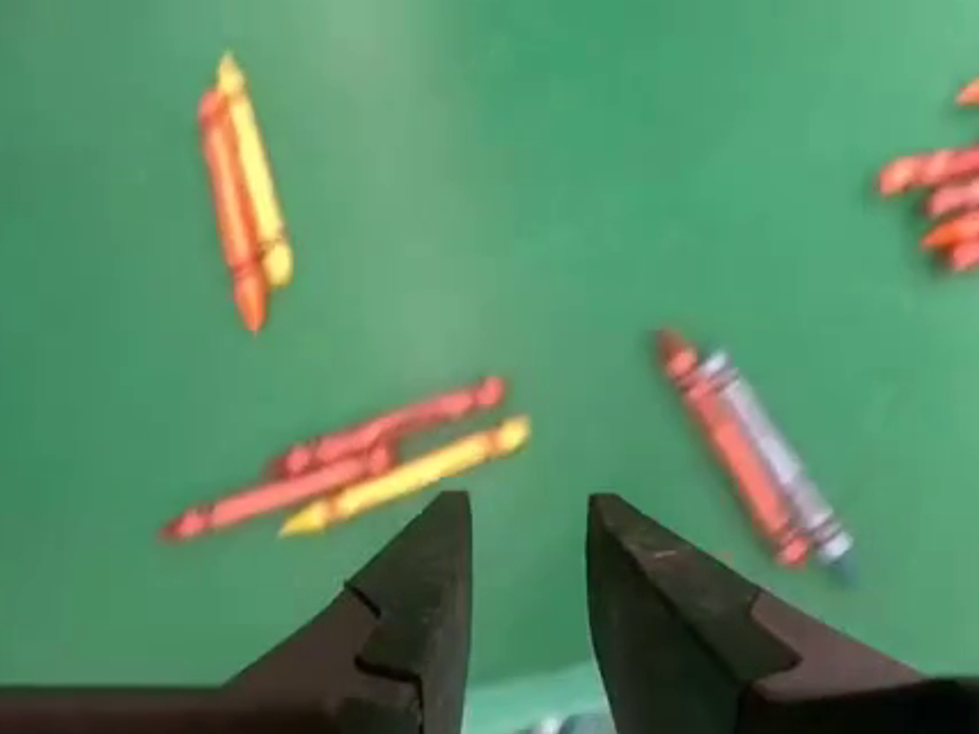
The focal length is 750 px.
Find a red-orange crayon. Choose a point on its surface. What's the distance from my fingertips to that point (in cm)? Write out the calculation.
Where the fingertips would meet: pixel (543, 533), depth ≈ 10.9 cm
Red-orange crayon: pixel (443, 409), depth ≈ 26.1 cm
Ahead = object depth - fingertip depth = 26.1 - 10.9 = 15.2 cm
Right of the fingertips ≈ -2.0 cm
Down from the fingertips ≈ -1.7 cm
Total distance = sqrt(ahead^2 + right^2 + down^2) = sqrt(15.2^2 + (-2.0)^2 + (-1.7)^2) = 15.4 cm
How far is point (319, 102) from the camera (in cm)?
28.5
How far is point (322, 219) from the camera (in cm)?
28.0
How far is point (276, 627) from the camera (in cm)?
26.4
